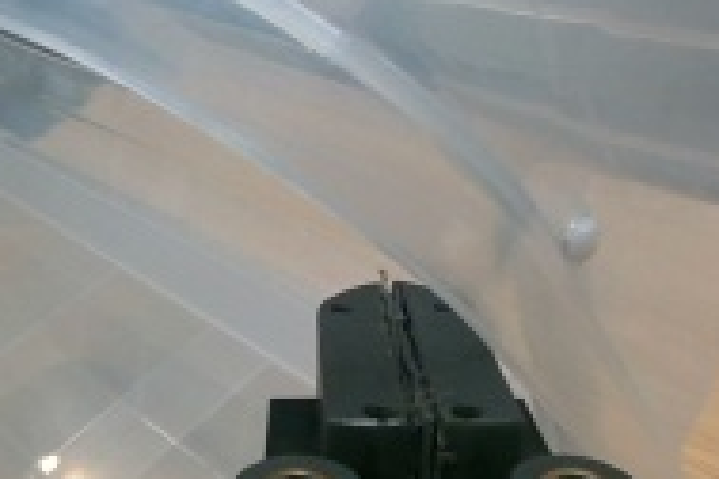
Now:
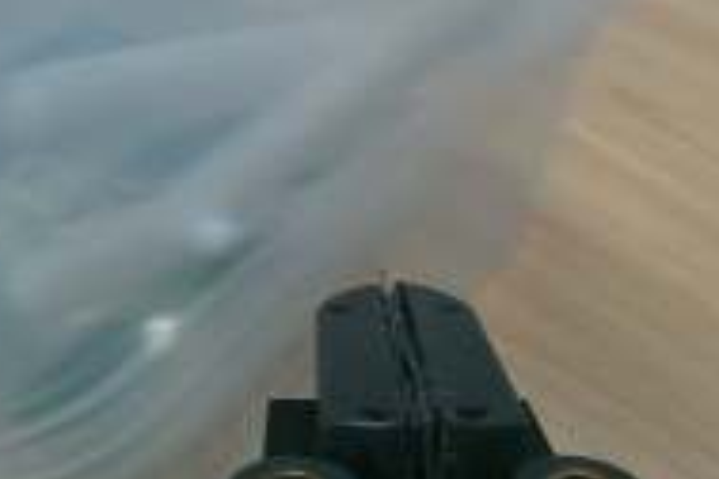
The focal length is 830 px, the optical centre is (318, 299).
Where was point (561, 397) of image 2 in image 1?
out of view
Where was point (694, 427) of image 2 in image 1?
out of view
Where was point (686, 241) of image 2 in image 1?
out of view
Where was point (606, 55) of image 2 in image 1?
out of view
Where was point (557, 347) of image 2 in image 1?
out of view
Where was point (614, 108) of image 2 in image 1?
out of view
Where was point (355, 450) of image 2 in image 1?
on the gripper
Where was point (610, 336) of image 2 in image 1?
out of view
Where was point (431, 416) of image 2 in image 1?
on the gripper
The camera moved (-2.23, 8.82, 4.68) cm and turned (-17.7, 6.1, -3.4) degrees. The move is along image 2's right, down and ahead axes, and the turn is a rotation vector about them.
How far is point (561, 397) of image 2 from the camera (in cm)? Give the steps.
In image 1: out of view, so can't triangulate
Estimated depth ≈ 22.2 cm
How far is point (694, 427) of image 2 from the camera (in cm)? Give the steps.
In image 1: out of view, so can't triangulate
Estimated depth ≈ 21.6 cm
